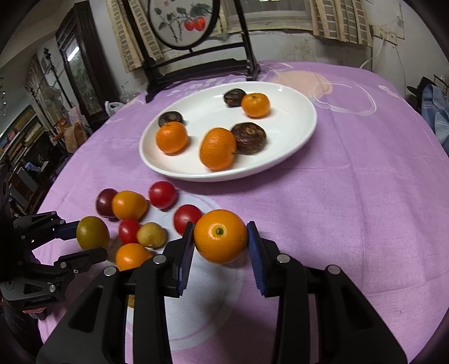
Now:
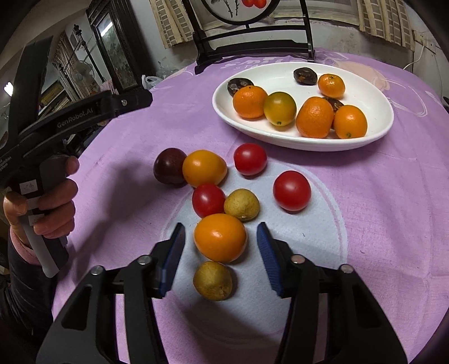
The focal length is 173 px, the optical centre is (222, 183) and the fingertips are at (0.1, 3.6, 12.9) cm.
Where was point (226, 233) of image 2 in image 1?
[134, 259]
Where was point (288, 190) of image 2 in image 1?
[183, 222]
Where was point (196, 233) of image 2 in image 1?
[117, 258]
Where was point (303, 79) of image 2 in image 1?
[230, 101]
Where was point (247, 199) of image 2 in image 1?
[150, 231]
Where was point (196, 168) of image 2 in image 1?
[120, 207]
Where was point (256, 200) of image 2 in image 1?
[162, 230]
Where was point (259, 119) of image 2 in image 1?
[179, 153]
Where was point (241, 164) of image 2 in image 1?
[154, 200]
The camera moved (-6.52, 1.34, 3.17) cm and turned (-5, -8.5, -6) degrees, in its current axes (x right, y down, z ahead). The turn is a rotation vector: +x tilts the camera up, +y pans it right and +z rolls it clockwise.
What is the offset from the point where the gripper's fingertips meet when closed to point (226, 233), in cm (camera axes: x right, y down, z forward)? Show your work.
Match in image 1: (134, 259)
Lens distortion: too large to triangulate
Depth by eye: about 10.3 cm
Right of the camera = (x - centre x) * depth / focal length = (226 - 222) * 10.3 / 173 = 0.2 cm
Down from the camera = (y - centre y) * depth / focal length = (233 - 183) * 10.3 / 173 = 3.0 cm
From the fingertips = (right, down, depth) - fingertips = (0.2, 3.0, 10.3) - (0.1, 3.6, 12.9) = (0.1, -0.6, -2.6) cm
Between the fingers? maybe
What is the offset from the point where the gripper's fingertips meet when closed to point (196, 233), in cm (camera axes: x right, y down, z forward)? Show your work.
Match in image 1: (117, 258)
Lens distortion: too large to triangulate
Depth by eye: about 11.3 cm
Right of the camera = (x - centre x) * depth / focal length = (196 - 222) * 11.3 / 173 = -1.7 cm
Down from the camera = (y - centre y) * depth / focal length = (233 - 183) * 11.3 / 173 = 3.3 cm
From the fingertips = (right, down, depth) - fingertips = (-1.7, 3.3, 11.3) - (0.1, 3.6, 12.9) = (-1.8, -0.3, -1.6) cm
Between the fingers? yes
